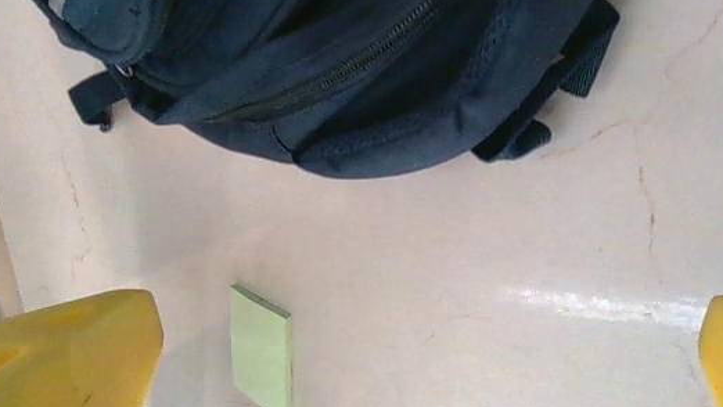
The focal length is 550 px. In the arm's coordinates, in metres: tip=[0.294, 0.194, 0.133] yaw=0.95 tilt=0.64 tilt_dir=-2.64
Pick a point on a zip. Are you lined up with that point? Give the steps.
Zip: pixel (304, 96)
Where the gripper would land if it went straight down: (617, 166)
Offset right in the image ≈ -0.088 m
Offset up in the image ≈ 0.024 m
Image right, in the arm's axes = (cos(yaw), sin(yaw)) = (cos(0.95), sin(0.95)) = (0.582, 0.813)
Image up, in the arm's axes = (-sin(yaw), cos(yaw)) = (-0.813, 0.582)
Move = offset right * image right + offset up * image up = -0.088 * (0.582, 0.813) + 0.024 * (-0.813, 0.582) = (-0.071, -0.058) m
Target = tip + move = (0.294, 0.194) + (-0.071, -0.058) = (0.223, 0.136) m
Distance to move = sqrt((-0.071)^2 + (-0.058)^2) = 0.092 m
Lined up (within 0.02 m)? 0.092 >= 0.02, so no
